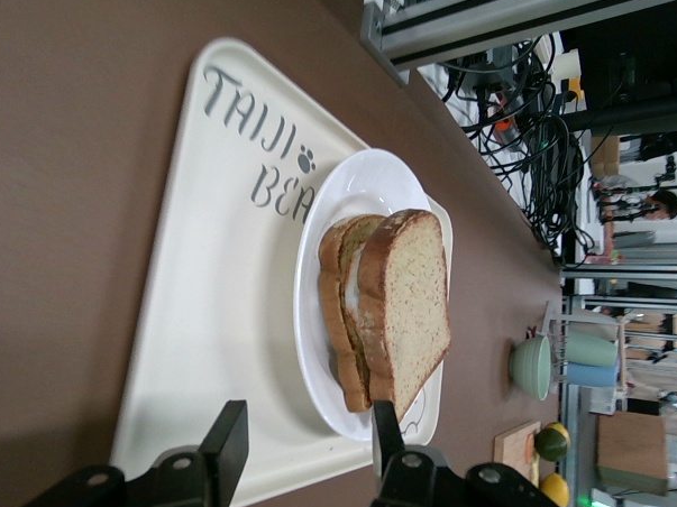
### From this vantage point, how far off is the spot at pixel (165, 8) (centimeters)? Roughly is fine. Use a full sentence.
Measured from the camera, the spot at pixel (165, 8) is 22 cm away.

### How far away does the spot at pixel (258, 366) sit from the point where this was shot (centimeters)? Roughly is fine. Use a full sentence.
The z-distance from the camera to the spot at pixel (258, 366) is 27 cm.

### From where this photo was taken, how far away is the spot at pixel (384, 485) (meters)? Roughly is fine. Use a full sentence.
The camera is separated from the spot at pixel (384, 485) by 0.10 m.

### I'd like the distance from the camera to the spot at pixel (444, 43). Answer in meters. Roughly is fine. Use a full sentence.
The z-distance from the camera to the spot at pixel (444, 43) is 0.38 m.

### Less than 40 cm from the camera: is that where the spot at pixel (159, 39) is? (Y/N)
Y

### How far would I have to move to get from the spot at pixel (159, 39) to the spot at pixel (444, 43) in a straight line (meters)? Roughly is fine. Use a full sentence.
The distance of the spot at pixel (159, 39) from the spot at pixel (444, 43) is about 0.26 m.

